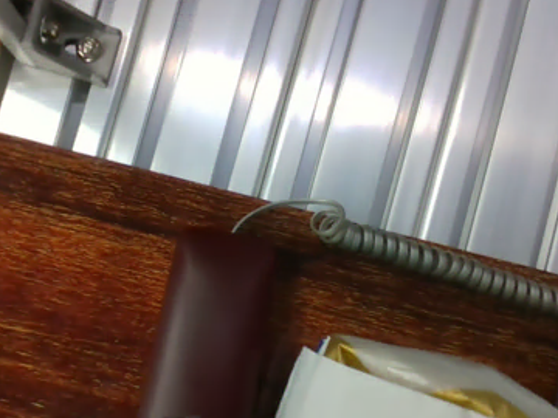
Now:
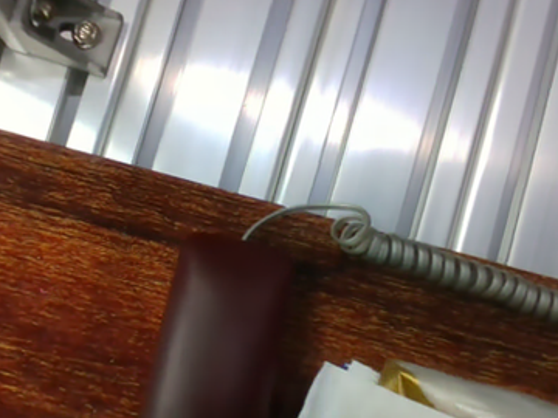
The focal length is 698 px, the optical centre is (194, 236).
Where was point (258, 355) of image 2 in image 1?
[246, 333]
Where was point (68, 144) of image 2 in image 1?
[74, 148]
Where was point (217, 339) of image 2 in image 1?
[210, 320]
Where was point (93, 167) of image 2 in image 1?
[97, 169]
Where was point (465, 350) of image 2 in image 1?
[429, 326]
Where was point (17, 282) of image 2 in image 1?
[31, 272]
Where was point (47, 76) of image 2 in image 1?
[54, 87]
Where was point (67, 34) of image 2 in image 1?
[71, 48]
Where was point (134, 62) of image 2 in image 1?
[133, 69]
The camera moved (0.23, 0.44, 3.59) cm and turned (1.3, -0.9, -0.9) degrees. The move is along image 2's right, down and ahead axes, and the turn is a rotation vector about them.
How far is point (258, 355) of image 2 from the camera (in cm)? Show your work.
Same point in image 1: (246, 333)
Lens distortion: small
With the camera's turn undone = (246, 333) rotated by (-1.3, 0.9, 0.9) degrees = (256, 350)
Disparity in y = 350 - 355 = -5 px, too small to triangulate
Depth by eye: about 27.1 cm
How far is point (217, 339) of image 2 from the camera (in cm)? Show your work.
Same point in image 1: (210, 320)
Lens distortion: small
With the camera's turn undone = (210, 320) rotated by (-1.3, 0.9, 0.9) degrees = (220, 336)
Disparity in x = 220 - 217 = 3 px, too small to triangulate
Depth by eye: about 27.1 cm
